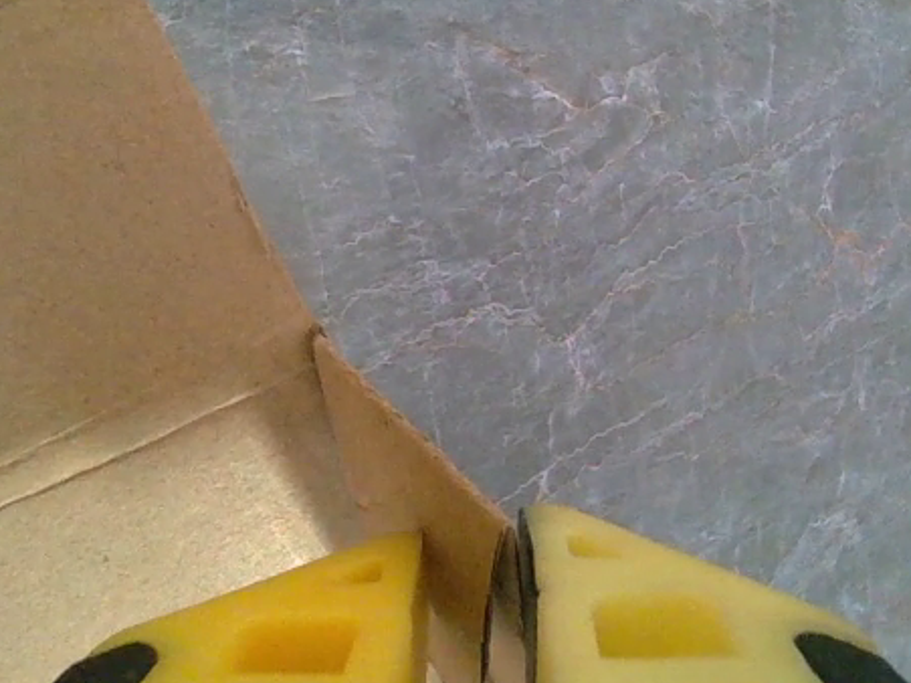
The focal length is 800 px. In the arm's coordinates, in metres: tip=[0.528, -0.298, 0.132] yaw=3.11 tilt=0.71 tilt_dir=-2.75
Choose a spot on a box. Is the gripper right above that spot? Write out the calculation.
Box: at (106, 419)
Spot straight below the gripper: (184, 351)
Gap right in the picture ≈ -0.018 m
Gap up in the picture ≈ -0.013 m
Picture right, in the arm's axes = (cos(yaw), sin(yaw)) = (cos(3.11), sin(3.11)) = (-1.000, 0.032)
Picture up, in the arm's axes = (-sin(yaw), cos(yaw)) = (-0.032, -1.000)
Move = gap right × picture right + gap up × picture up = -0.018 × (-1.000, 0.032) + (-0.013) × (-0.032, -1.000) = (0.018, 0.012) m
Goal = tip + move = (0.528, -0.298) + (0.018, 0.012) = (0.546, -0.286) m
Distance to move = √(0.018² + 0.012²) = 0.022 m
Lined up (within 0.02 m)? 0.022 ≥ 0.02, so no
